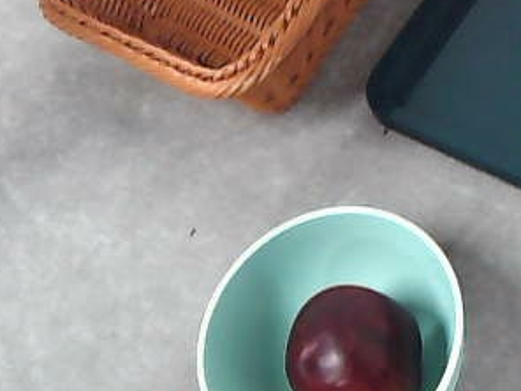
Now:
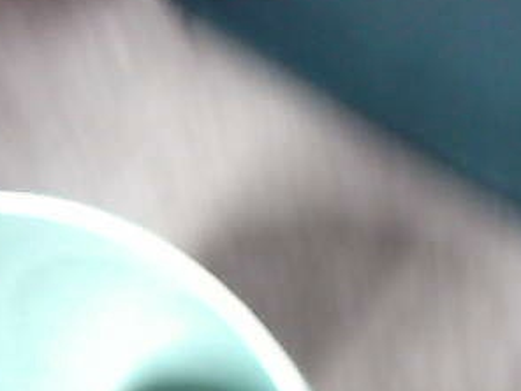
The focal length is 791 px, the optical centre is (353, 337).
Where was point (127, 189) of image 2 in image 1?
[351, 203]
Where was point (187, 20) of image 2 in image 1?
[387, 127]
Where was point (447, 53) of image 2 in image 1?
[511, 135]
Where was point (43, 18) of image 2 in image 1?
[316, 131]
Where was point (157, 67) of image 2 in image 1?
[370, 149]
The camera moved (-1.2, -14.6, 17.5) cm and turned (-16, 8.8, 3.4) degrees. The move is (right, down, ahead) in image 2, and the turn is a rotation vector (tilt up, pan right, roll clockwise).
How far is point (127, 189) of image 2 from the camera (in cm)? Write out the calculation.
In image 1: (351, 203)
Lens distortion: small
Without the rotation = (351, 203) rotated by (16, -8.8, -3.4) degrees = (206, -42)
Shift in y = -42 - 189 = -231 px
Pixels from centre = -42 - 337 = -379 px
Depth = (focal length * move down - pixels from centre * move ahead) / shift = (791 * (-14.6) - (-379) * 17.5) / (-231) = (-11548.6 - (-6632.5)) / (-231) = -4916.1 / (-231) = 21.3 cm
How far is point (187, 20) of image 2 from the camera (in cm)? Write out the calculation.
In image 1: (387, 127)
Lens distortion: small
Without the rotation = (387, 127) rotated by (16, -8.8, -3.4) degrees = (239, -137)
Shift in y = -137 - 20 = -157 px
Pixels from centre = -137 - 337 = -474 px
Depth = (focal length * move down - pixels from centre * move ahead) / shift = (791 * (-14.6) - (-474) * 17.5) / (-157) = (-11548.6 - (-8295)) / (-157) = -3253.6 / (-157) = 20.7 cm
